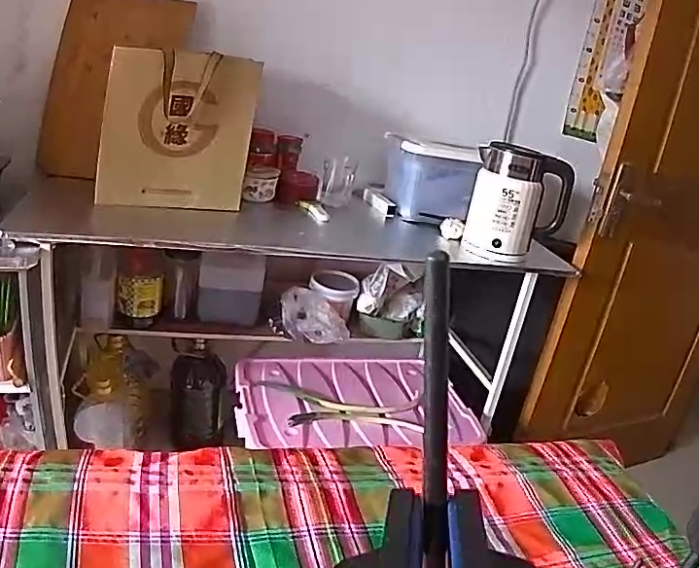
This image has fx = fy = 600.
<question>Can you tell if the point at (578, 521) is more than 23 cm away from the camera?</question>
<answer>yes</answer>
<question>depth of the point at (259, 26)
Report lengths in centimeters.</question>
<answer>The depth is 135.2 cm.</answer>
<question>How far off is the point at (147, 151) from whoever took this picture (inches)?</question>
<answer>Close to 44.7 in.</answer>
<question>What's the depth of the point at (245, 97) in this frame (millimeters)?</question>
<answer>1160 mm, roughly.</answer>
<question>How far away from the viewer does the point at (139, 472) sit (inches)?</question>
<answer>It's 19.7 in away.</answer>
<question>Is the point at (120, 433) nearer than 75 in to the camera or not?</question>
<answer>yes</answer>
